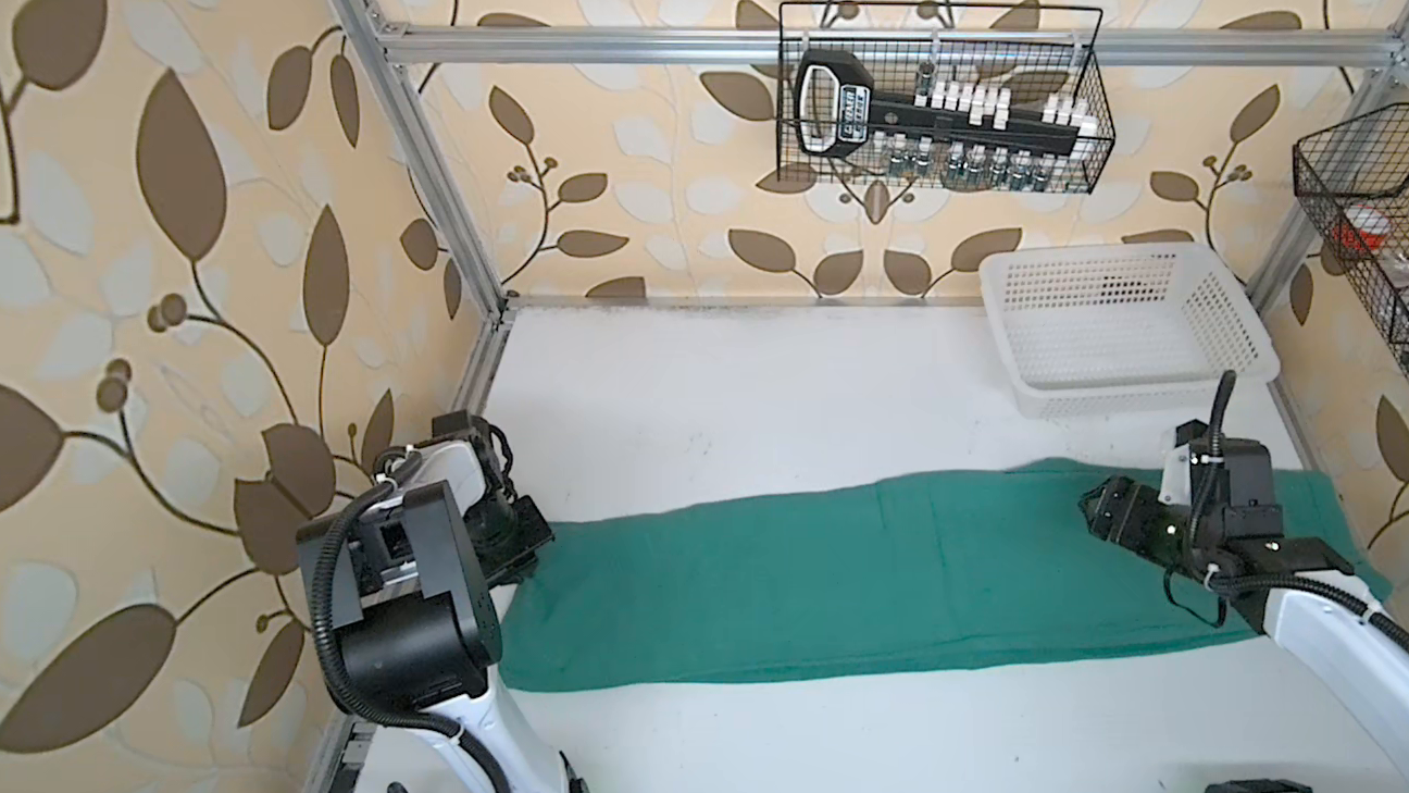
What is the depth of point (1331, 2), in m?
0.907
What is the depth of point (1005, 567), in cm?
94.7
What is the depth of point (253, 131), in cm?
76.9
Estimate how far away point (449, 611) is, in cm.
50.3
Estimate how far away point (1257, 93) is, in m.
1.001
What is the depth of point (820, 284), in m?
1.242
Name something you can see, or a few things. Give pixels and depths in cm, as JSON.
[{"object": "white plastic laundry basket", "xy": [1145, 326], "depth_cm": 119.8}, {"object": "red capped item in basket", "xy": [1362, 222], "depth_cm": 89.0}, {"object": "black handheld tool in basket", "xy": [839, 108], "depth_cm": 86.1}, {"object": "aluminium frame back bar", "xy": [402, 46], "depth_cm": 92.7}]
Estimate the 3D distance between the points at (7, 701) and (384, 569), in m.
0.274
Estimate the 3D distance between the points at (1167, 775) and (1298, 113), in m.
0.811
